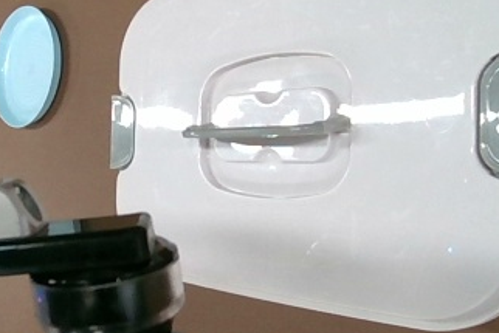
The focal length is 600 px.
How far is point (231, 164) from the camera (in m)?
0.436
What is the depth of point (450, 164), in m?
0.323
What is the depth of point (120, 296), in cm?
11.6
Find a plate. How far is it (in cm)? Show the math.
Location: (28, 45)
Edge pixels: (26, 6), (26, 126)
Span in the image = 126 − 6 = 120 px
True span ≈ 18.1 cm
Distance = focal length × true span ÷ span in the image = 600 × 18.1 ÷ 120 = 90.5 cm
